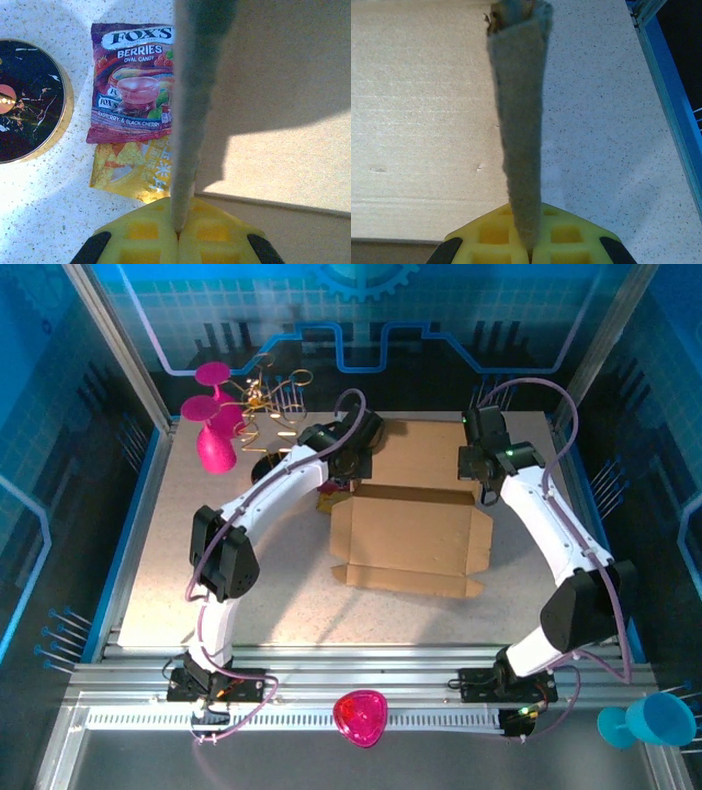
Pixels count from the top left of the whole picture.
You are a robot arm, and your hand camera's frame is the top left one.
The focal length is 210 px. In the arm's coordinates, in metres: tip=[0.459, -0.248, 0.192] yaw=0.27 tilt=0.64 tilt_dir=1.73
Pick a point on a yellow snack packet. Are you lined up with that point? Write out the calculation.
Yellow snack packet: at (129, 173)
Where the gripper would land, going straight down: (168, 183)
Offset right in the picture ≈ -0.045 m
Offset up in the picture ≈ 0.010 m
Picture right, in the arm's axes = (cos(yaw), sin(yaw)) = (cos(0.27), sin(0.27)) = (0.964, 0.267)
Picture up, in the arm's axes = (-sin(yaw), cos(yaw)) = (-0.267, 0.964)
Move = offset right · picture right + offset up · picture up = -0.045 · (0.964, 0.267) + 0.010 · (-0.267, 0.964) = (-0.046, -0.002) m
Target = tip + move = (0.459, -0.248) + (-0.046, -0.002) = (0.413, -0.250) m
Length of the move = √((-0.046)² + (-0.002)²) = 0.046 m
Lined up (within 0.02 m)? 0.046 ≥ 0.02, so no
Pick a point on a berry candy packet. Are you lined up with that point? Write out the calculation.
Berry candy packet: at (134, 82)
Where the gripper would land, going straight down: (168, 183)
Offset right in the picture ≈ -0.040 m
Offset up in the picture ≈ 0.112 m
Picture right, in the arm's axes = (cos(yaw), sin(yaw)) = (cos(0.27), sin(0.27)) = (0.964, 0.267)
Picture up, in the arm's axes = (-sin(yaw), cos(yaw)) = (-0.267, 0.964)
Move = offset right · picture right + offset up · picture up = -0.040 · (0.964, 0.267) + 0.112 · (-0.267, 0.964) = (-0.068, 0.097) m
Target = tip + move = (0.459, -0.248) + (-0.068, 0.097) = (0.391, -0.151) m
Length of the move = √((-0.068)² + 0.097²) = 0.118 m
Lined up (within 0.02 m)? 0.118 ≥ 0.02, so no
